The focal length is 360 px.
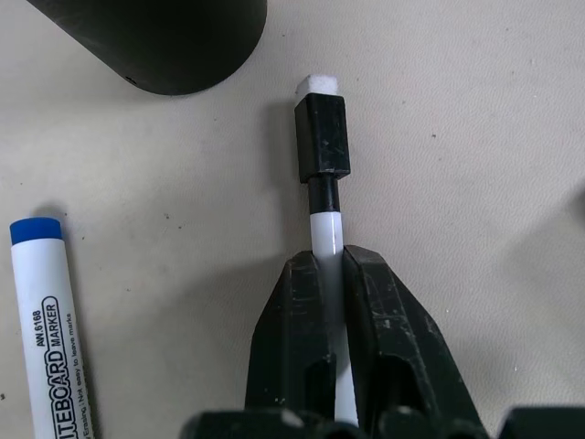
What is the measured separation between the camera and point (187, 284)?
4.40 inches

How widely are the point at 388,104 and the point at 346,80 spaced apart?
16mm

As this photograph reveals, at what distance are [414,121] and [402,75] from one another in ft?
0.055

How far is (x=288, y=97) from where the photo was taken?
0.395 feet

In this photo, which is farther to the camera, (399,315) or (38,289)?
(38,289)

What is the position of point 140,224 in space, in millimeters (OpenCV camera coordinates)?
(-49, 1, 118)

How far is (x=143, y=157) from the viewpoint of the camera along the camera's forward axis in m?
0.121

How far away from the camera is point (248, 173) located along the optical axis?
0.116m

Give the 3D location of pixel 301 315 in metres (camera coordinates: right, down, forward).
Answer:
(0.002, 0.018, 0.068)

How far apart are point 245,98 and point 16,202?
0.088 m

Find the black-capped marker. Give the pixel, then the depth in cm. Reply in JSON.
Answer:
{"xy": [324, 152], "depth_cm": 9.5}

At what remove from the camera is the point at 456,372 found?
61 mm

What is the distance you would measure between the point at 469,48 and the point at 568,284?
81mm

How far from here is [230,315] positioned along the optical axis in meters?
0.108

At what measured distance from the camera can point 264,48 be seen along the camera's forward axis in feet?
0.408

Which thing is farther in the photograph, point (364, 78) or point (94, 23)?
point (364, 78)

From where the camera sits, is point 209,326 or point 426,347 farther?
point 209,326

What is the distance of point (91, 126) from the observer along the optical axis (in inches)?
4.96
